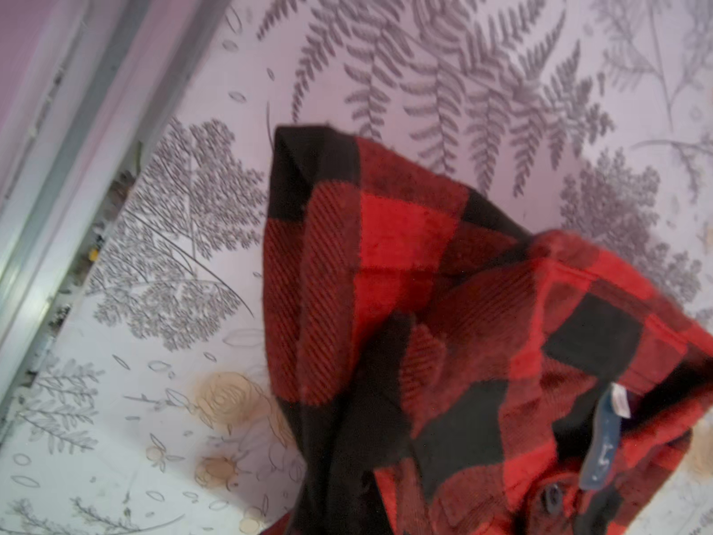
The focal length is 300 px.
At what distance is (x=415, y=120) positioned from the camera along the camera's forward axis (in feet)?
0.42

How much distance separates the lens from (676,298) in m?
0.18

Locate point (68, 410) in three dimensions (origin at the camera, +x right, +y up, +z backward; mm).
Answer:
(-127, -59, -124)

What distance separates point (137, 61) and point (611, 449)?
0.27m

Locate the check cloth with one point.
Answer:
[433, 286]

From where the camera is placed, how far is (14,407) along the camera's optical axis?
0.392 feet

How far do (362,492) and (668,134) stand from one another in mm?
204

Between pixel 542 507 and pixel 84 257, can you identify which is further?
pixel 542 507

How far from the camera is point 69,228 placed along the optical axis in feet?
0.36

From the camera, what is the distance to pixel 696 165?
16.0 cm

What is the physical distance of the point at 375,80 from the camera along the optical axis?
0.12 meters

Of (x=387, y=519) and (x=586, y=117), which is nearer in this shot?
(x=387, y=519)

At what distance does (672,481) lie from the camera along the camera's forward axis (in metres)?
0.22

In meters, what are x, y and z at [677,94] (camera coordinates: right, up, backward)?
(0.150, 0.076, -0.149)

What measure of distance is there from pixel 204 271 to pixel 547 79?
0.545 ft

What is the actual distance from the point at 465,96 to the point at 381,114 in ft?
0.12

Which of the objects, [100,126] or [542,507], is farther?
[542,507]

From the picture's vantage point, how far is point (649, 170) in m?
0.16
